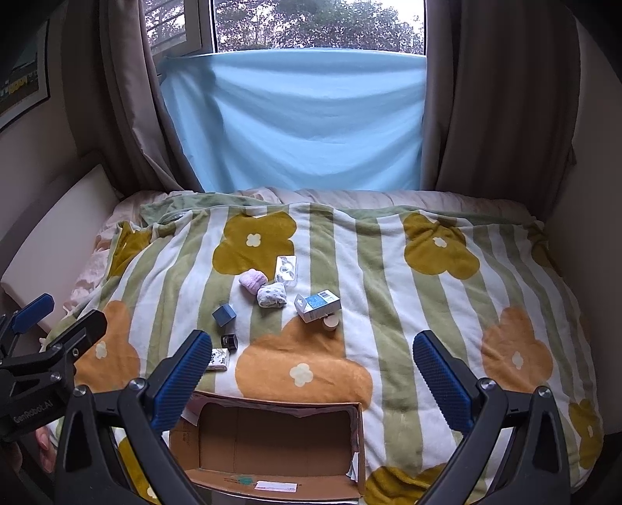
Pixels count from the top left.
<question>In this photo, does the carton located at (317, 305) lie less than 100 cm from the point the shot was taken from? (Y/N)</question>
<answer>Y.</answer>
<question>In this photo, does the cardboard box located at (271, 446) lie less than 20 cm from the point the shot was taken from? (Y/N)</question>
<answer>N.</answer>
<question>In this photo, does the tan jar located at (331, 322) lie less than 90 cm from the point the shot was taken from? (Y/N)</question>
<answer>Y.</answer>
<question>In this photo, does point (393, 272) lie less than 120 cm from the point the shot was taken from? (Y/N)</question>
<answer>Y.</answer>
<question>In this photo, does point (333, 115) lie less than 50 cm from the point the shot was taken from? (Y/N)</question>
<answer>N.</answer>
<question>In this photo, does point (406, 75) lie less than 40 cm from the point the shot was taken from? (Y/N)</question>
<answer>N.</answer>
